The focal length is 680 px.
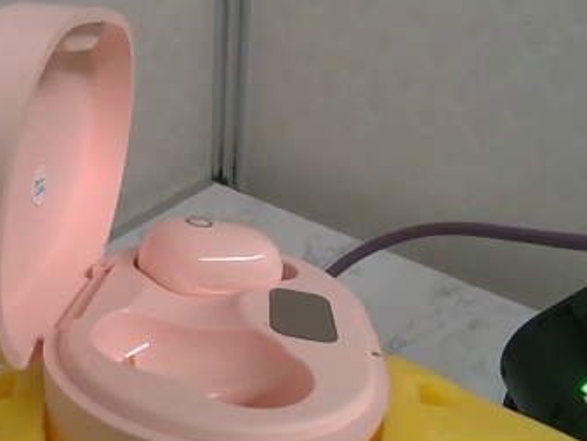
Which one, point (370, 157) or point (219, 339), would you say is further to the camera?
point (370, 157)

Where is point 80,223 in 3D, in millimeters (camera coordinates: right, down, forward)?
(-35, 0, 109)

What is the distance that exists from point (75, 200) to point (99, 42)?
26mm

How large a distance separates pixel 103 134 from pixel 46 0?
1.972 feet

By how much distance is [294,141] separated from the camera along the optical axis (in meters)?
0.938

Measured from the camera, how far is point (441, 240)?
2.848ft

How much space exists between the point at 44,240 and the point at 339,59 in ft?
2.590

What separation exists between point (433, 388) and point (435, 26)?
29.04 inches

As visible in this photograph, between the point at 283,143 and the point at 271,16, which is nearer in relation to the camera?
the point at 271,16

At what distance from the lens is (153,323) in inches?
3.37

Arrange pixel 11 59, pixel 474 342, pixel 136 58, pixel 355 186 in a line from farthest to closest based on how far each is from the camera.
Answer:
pixel 355 186 > pixel 136 58 > pixel 474 342 > pixel 11 59

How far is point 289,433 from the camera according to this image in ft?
0.229

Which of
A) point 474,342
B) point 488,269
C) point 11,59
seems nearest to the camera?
point 11,59

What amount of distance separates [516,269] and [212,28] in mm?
485

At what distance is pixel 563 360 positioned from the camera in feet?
0.883

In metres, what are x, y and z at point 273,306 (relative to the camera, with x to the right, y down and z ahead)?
(-0.003, 0.011, 0.092)

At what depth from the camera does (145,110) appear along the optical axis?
827mm

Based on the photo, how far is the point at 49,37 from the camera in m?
0.072

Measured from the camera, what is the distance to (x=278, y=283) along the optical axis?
0.326 ft

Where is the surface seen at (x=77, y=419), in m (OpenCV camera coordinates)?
(-0.023, 0.021, 0.071)

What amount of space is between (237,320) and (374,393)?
0.76 inches

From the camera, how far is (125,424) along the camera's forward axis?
69 mm

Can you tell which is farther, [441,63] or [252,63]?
[252,63]
